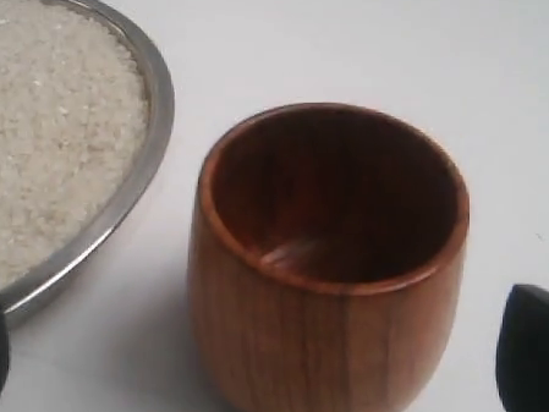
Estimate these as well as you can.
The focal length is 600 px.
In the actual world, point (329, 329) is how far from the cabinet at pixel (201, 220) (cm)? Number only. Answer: Cabinet not visible.
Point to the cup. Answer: (324, 287)
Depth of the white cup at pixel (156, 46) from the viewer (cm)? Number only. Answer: No white cup in this image.
